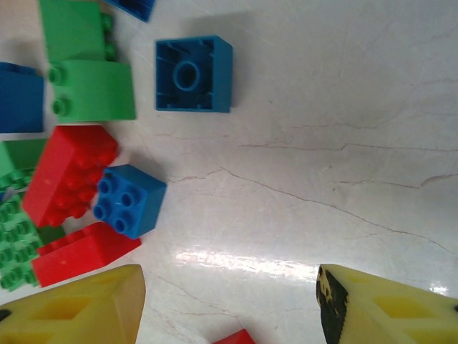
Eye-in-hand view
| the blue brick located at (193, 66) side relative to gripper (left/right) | left |
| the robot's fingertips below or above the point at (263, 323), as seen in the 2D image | above |
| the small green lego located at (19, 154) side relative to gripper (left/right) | left |
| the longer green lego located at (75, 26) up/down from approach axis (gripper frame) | up: 3.0 inches |
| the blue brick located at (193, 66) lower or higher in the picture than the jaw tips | higher |
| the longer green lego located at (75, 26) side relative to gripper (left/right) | left |
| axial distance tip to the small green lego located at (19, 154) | 3.7 inches |
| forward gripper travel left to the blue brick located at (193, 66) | 2.7 inches |
